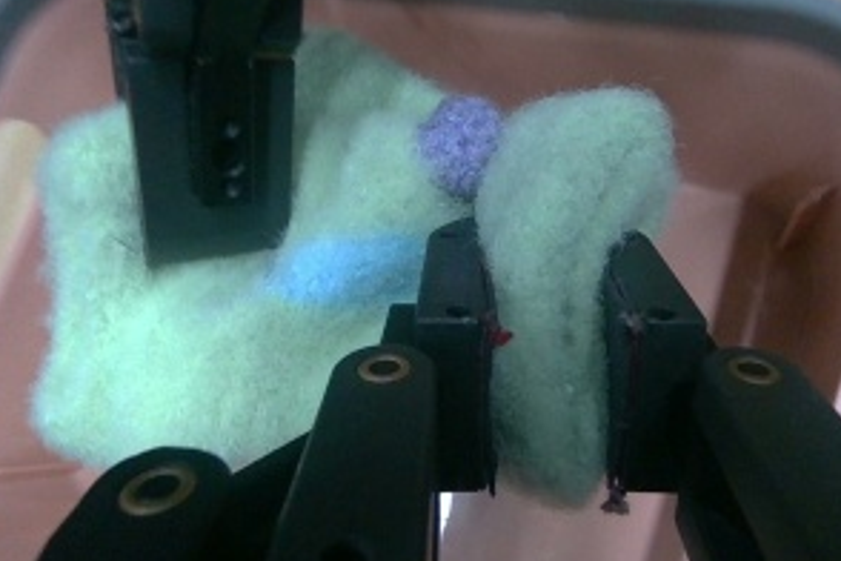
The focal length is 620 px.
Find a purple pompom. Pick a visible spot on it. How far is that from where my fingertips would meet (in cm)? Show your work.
Where the fingertips would meet: at (527, 293), depth: about 11.4 cm
Purple pompom: at (459, 130), depth: about 10.2 cm
Ahead = object depth - fingertip depth = 10.2 - 11.4 = -1.2 cm
Right of the fingertips: about -1.2 cm
Down from the fingertips: about -2.7 cm
Straight-line distance = sqrt(ahead^2 + right^2 + down^2) = sqrt((-1.2)^2 + (-1.2)^2 + (-2.7)^2) = 3.2 cm
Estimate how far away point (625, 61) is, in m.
0.143
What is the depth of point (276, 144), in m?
0.085
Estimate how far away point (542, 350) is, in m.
0.082
